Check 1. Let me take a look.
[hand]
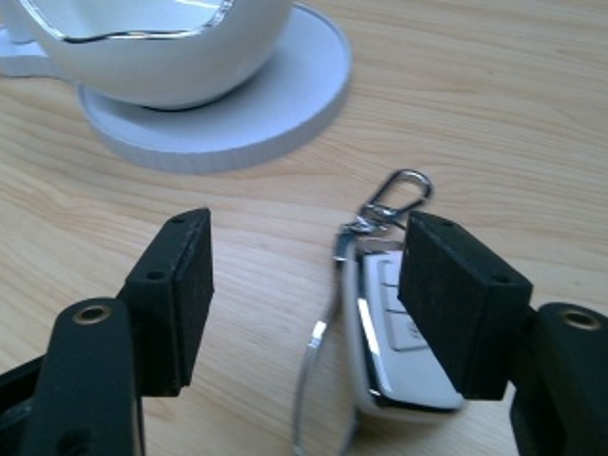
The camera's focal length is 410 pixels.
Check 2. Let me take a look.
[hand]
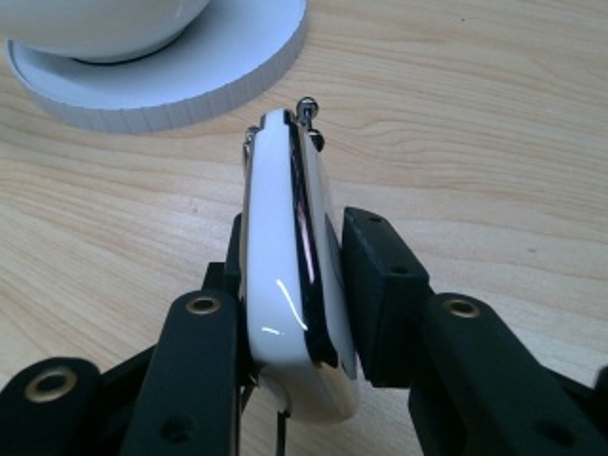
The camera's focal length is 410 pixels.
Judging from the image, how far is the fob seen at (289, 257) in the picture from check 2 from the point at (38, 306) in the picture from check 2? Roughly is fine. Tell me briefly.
About 0.12 metres, straight-line.
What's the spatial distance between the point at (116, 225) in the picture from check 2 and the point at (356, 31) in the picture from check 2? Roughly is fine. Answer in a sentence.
I'd say 0.17 metres.
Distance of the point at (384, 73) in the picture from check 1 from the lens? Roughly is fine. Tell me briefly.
Maybe 0.26 metres.
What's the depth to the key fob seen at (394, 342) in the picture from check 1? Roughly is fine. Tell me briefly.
Close to 0.14 metres.
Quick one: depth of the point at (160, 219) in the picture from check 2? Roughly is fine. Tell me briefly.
About 0.17 metres from the camera.
